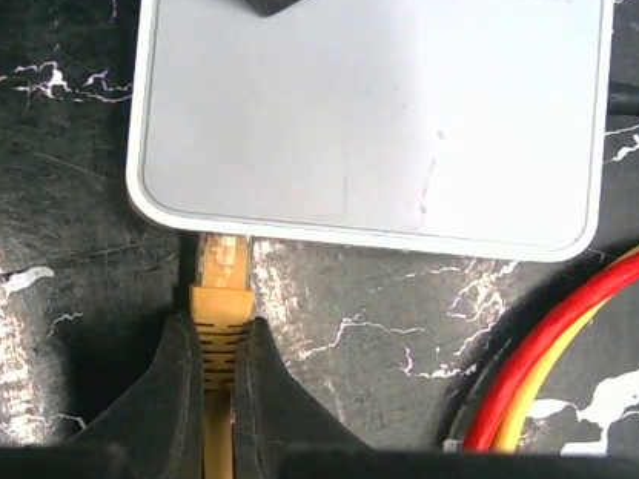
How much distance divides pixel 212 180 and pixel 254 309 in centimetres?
3.7

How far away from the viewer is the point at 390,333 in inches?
6.51

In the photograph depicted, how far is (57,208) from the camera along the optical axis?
14.4 centimetres

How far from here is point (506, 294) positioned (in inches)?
6.86

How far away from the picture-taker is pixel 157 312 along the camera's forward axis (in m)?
0.150

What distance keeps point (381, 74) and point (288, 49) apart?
2.0 centimetres

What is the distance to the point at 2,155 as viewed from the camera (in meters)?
0.140

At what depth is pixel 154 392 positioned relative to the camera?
0.096 meters

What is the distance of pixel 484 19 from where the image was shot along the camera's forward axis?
148 mm

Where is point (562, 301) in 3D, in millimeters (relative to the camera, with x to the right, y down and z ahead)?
(58, 15, 169)

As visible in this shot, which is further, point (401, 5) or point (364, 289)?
point (364, 289)

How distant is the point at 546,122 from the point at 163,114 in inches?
3.24

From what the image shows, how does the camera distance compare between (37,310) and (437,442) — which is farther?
(437,442)

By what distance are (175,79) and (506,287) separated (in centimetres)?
9.7

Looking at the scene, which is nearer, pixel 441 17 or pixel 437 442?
pixel 441 17

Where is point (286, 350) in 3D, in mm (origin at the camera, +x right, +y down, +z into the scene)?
(-8, 26, 158)

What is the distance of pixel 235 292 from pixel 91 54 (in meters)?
0.063

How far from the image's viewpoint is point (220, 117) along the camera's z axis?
0.133m

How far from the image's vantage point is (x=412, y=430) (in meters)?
0.167

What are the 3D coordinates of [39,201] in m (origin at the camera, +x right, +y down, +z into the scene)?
(-0.063, -0.008, 0.142)

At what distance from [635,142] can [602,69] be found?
0.124 feet
